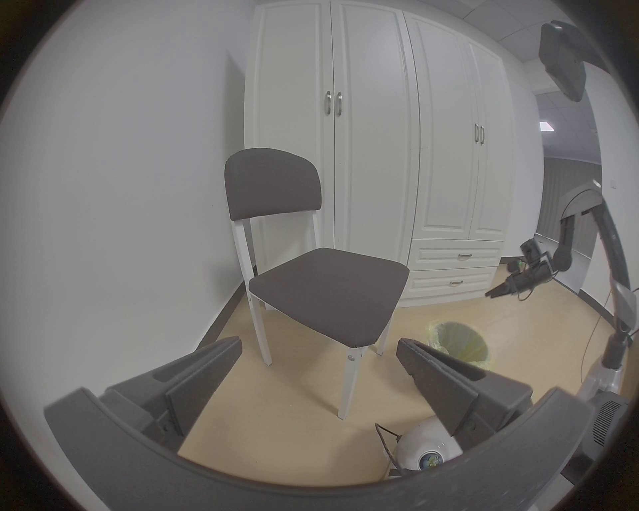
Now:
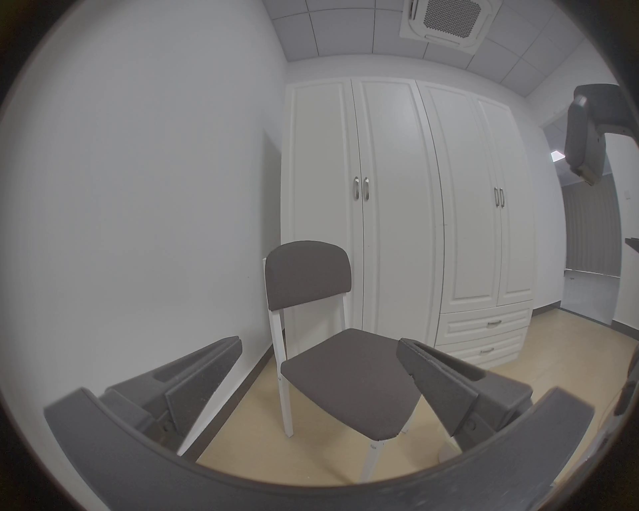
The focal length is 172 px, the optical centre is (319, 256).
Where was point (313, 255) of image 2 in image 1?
[278, 164]
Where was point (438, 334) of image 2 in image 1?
[410, 259]
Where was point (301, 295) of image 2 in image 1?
[266, 205]
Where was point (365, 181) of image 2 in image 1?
[339, 97]
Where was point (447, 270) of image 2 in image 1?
[421, 194]
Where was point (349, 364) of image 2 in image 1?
[321, 275]
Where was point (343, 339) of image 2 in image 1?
[315, 256]
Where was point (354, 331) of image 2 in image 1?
[326, 249]
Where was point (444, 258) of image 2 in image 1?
[418, 183]
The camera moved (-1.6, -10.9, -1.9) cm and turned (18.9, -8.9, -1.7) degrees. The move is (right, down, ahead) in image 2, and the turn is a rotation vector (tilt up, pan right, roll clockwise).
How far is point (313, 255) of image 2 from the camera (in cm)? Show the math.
Same point in image 1: (278, 164)
Lens distortion: too large to triangulate
Depth by eye ~ 58.8 cm
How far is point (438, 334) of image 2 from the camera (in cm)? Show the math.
Same point in image 1: (410, 259)
Lens distortion: too large to triangulate
Depth by eye ~ 74.0 cm
